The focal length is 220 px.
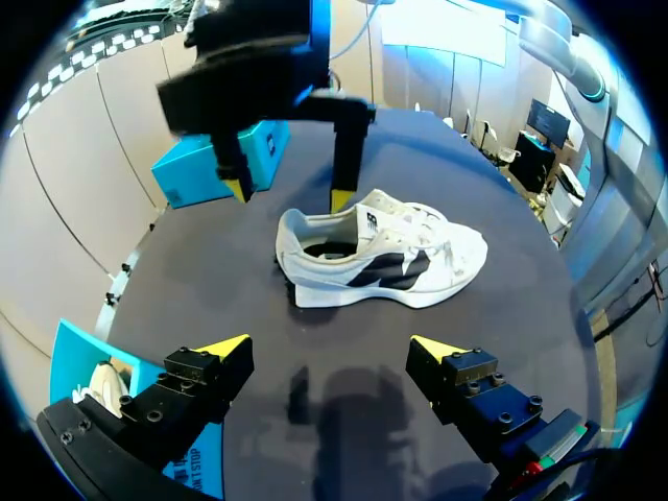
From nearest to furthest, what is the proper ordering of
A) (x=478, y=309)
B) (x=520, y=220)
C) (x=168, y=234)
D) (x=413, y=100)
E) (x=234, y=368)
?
1. (x=234, y=368)
2. (x=478, y=309)
3. (x=520, y=220)
4. (x=168, y=234)
5. (x=413, y=100)

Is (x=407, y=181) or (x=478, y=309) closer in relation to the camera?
(x=478, y=309)

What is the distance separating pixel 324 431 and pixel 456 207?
441 mm

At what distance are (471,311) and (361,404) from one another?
0.189m

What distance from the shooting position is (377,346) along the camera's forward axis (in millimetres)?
246

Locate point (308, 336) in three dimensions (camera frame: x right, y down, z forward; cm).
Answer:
(-2.9, 10.0, 26.1)

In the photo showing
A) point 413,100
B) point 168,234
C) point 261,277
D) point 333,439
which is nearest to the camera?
point 333,439

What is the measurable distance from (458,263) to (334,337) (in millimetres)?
176

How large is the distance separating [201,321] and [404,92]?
230.3cm

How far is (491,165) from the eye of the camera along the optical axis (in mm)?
502

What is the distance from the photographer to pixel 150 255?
386mm

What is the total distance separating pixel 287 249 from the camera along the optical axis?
228 mm

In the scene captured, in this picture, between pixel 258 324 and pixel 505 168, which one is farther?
pixel 505 168

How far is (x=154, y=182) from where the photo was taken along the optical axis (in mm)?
1581

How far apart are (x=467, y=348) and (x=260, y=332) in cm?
27.0

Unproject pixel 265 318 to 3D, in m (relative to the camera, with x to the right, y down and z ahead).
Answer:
(-0.089, 0.085, 0.280)

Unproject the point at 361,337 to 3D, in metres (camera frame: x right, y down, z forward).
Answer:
(0.036, 0.100, 0.255)

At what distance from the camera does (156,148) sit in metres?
1.499

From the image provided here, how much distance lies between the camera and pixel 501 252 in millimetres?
311

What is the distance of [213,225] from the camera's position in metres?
0.415

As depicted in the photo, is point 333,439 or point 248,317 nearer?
point 333,439

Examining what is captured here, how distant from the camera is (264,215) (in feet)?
1.362

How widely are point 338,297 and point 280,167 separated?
416 millimetres
